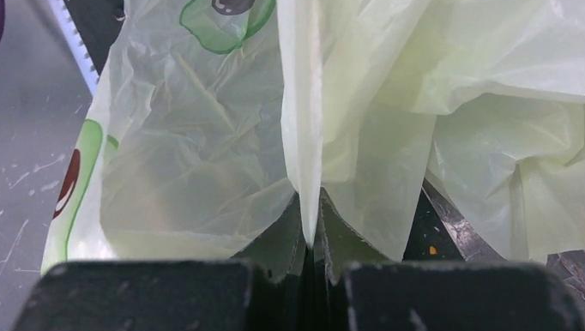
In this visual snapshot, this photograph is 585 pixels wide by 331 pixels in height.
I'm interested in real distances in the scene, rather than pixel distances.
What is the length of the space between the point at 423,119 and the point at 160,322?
17.2 centimetres

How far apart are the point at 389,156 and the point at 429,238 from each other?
5.1cm

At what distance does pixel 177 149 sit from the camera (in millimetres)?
227

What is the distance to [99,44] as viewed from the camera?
0.863 ft

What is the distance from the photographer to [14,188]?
29.6 centimetres

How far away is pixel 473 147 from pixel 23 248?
0.322 m

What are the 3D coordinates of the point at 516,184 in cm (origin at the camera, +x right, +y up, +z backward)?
(10.7, -0.9, -16.9)

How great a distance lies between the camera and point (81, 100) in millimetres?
273

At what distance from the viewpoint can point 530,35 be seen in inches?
4.83

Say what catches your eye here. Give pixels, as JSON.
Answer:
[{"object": "bag", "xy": [300, 117]}]

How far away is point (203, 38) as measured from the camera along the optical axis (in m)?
0.231

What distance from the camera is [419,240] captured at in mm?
197

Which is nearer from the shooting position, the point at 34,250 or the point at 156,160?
the point at 156,160

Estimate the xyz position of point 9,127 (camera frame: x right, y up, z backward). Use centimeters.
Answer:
(-22.0, 3.0, -29.9)

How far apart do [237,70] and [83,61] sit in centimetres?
12.3

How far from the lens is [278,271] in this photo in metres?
0.072

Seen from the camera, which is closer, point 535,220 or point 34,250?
point 535,220

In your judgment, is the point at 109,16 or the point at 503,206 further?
the point at 109,16
